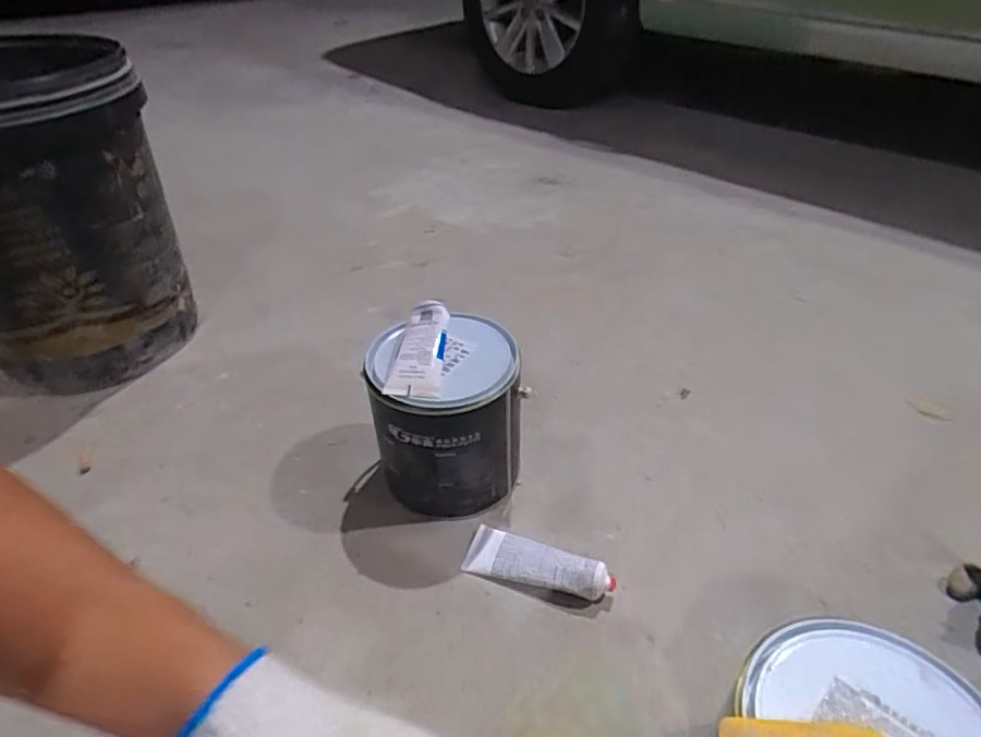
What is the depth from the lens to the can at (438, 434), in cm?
65.6
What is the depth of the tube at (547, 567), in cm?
60.0
